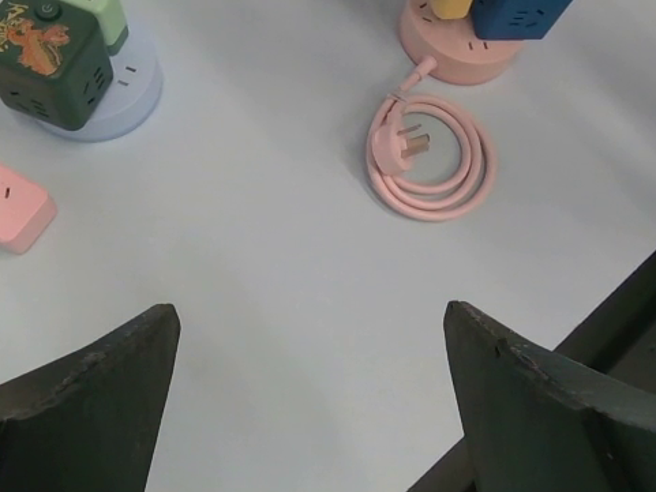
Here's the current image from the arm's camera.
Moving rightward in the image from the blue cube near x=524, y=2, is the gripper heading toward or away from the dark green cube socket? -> away from
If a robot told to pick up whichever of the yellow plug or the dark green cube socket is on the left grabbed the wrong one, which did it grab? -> the yellow plug
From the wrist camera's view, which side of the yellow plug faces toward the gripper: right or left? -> left
